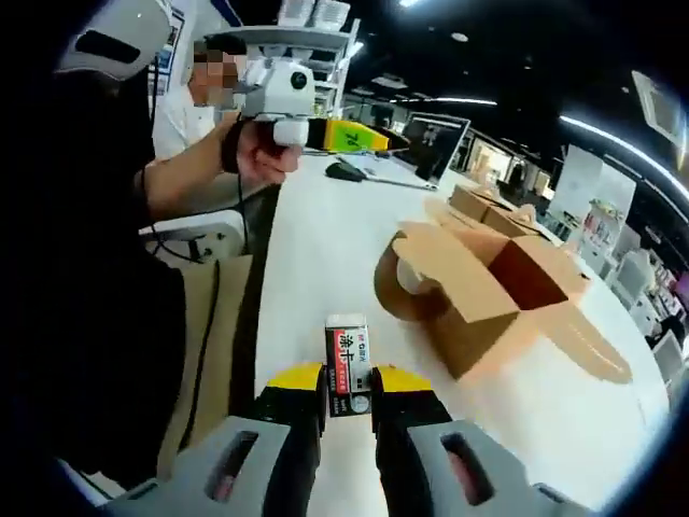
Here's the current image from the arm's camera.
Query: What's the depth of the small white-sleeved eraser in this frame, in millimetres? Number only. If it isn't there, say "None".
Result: 106
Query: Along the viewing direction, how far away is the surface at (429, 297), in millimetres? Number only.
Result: 114
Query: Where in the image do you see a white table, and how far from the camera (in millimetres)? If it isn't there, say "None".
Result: (323, 259), 247 mm
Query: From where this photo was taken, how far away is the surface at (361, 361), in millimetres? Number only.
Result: 107
